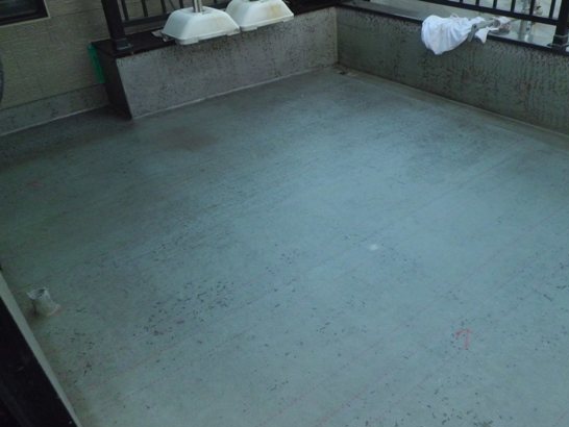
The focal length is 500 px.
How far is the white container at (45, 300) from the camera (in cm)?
201.0
